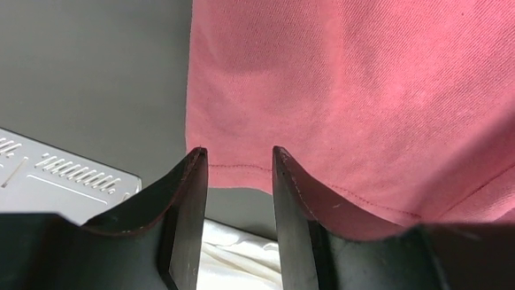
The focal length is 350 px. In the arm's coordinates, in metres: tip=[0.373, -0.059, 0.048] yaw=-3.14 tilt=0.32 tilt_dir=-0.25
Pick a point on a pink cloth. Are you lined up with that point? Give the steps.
Pink cloth: at (352, 43)
Going straight down, the gripper lands at: (253, 119)
Gap right in the picture ~ 0.036 m
Gap up in the picture ~ 0.045 m
Picture right, in the arm's axes = (cos(yaw), sin(yaw)) = (cos(-3.14), sin(-3.14)) = (-1.000, -0.002)
Picture up, in the arm's axes = (-sin(yaw), cos(yaw)) = (0.002, -1.000)
Move = gap right * picture right + gap up * picture up = 0.036 * (-1.000, -0.002) + 0.045 * (0.002, -1.000) = (-0.036, -0.045) m
Goal = tip + move = (0.373, -0.059) + (-0.036, -0.045) = (0.337, -0.104) m
Distance to move = sqrt((-0.036)**2 + (-0.045)**2) = 0.058 m
Lined up (within 0.02 m)? 0.058 >= 0.02, so no
